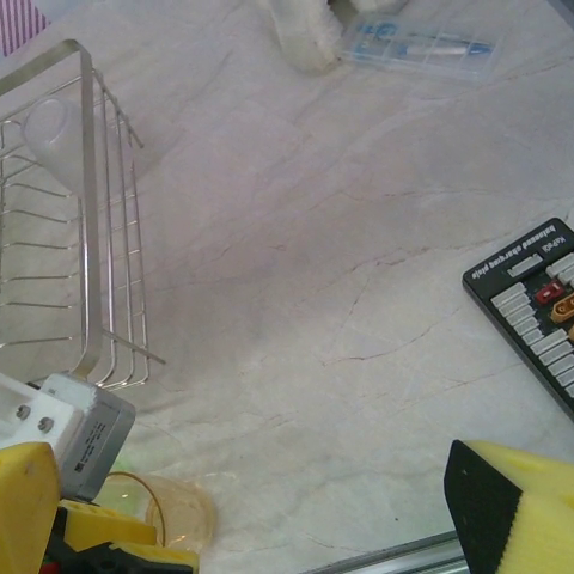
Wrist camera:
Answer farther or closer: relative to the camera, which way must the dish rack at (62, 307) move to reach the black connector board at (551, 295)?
closer
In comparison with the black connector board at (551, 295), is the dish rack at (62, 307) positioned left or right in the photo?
left
